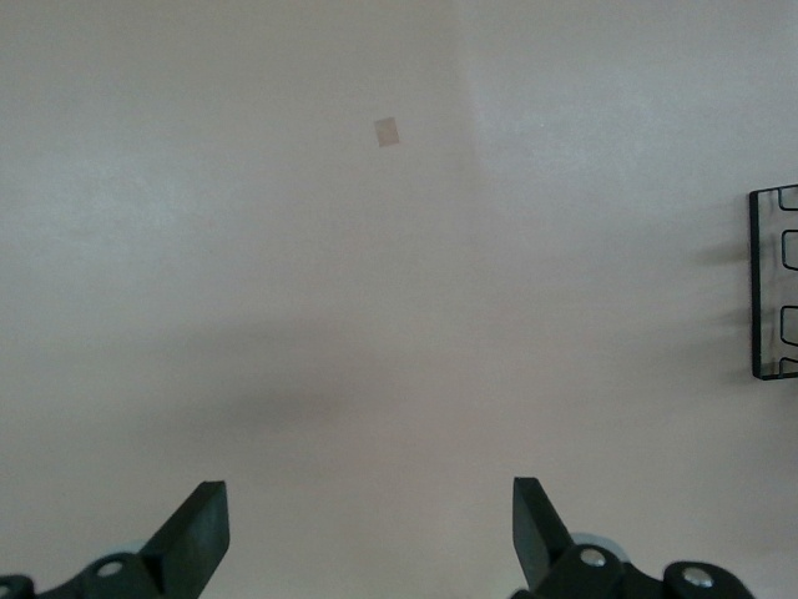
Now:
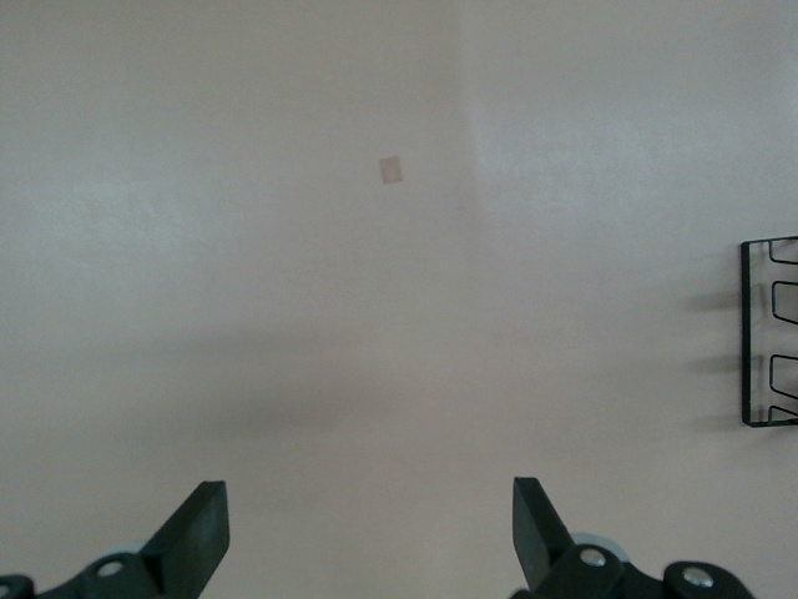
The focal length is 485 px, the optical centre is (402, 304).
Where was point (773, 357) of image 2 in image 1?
[784, 308]
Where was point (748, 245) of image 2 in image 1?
[757, 194]
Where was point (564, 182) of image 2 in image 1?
[565, 137]
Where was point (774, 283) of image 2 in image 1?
[784, 233]
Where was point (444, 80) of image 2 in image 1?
[438, 35]
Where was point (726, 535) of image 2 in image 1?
[738, 490]
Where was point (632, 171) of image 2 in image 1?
[636, 122]
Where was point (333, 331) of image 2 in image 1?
[335, 300]
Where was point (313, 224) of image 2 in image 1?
[310, 191]
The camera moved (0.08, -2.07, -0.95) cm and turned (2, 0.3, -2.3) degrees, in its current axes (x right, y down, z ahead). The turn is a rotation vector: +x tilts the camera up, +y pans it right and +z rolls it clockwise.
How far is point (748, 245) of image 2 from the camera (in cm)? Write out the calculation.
Match in image 1: (757, 194)
Lens distortion: small
Corrected for the turn = (757, 194) rotated by (-2, -0.3, 2.3) degrees = (754, 226)
Shift in y = 226 - 245 = -19 px
Pixels from centre = 226 - 304 = -78 px
Depth = (focal length * move down - pixels from centre * move ahead) / shift = (485 * (-2.07) - (-78) * (-0.95)) / (-19) = (-1003.95 - 74.1) / (-19) = -1078.05 / (-19) = 56.7 cm
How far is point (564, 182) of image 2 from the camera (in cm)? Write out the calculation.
Match in image 1: (565, 137)
Lens distortion: small
Corrected for the turn = (565, 137) rotated by (-2, -0.3, 2.3) degrees = (567, 162)
Shift in y = 162 - 182 = -20 px
Pixels from centre = 162 - 304 = -142 px
Depth = (focal length * move down - pixels from centre * move ahead) / shift = (485 * (-2.07) - (-142) * (-0.95)) / (-20) = (-1003.95 - 134.9) / (-20) = -1138.85 / (-20) = 56.9 cm
